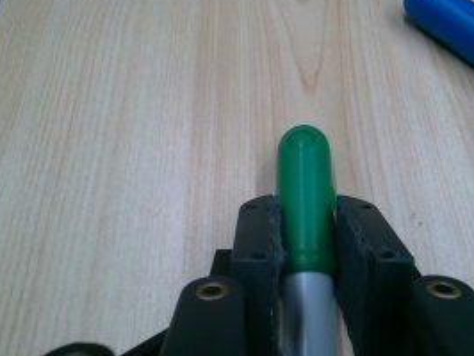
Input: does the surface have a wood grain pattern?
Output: yes, it does
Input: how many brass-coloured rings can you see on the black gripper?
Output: two
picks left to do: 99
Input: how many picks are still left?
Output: 99 picks
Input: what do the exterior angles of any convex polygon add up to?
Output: they always add up to 360 degrees, taking one at each corner.
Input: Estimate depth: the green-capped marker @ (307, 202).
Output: 93 mm
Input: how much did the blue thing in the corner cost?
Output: can't tell from the photo
